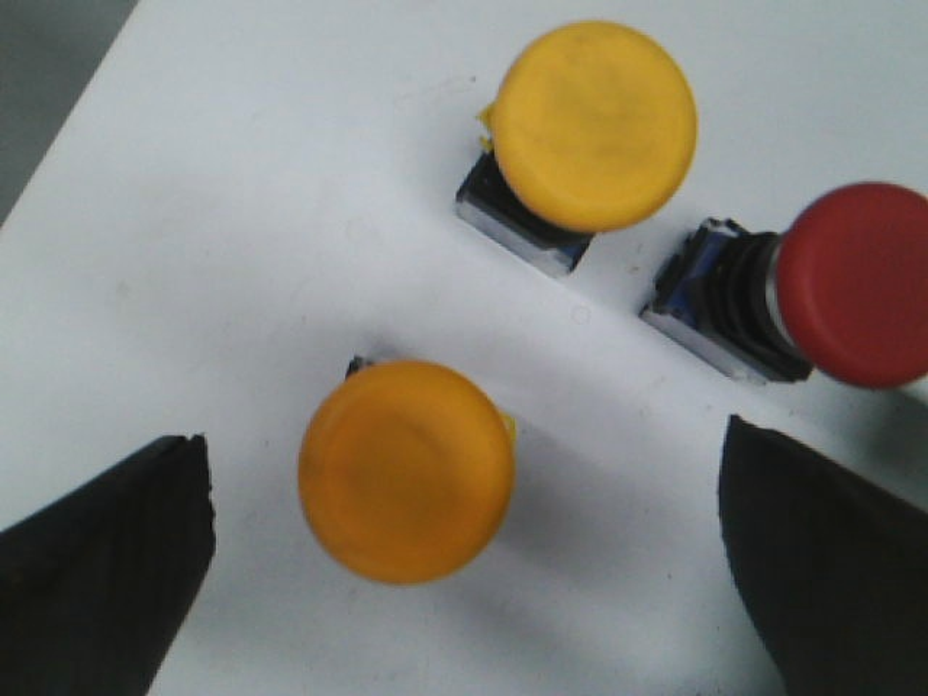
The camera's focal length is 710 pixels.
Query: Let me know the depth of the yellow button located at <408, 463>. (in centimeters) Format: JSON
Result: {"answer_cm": 12.4}
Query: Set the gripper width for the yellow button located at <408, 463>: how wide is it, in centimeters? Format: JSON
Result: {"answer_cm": 3.8}
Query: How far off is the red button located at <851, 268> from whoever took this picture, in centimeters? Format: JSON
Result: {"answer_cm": 13.4}
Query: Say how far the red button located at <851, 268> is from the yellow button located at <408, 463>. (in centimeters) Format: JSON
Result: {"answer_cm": 9.0}
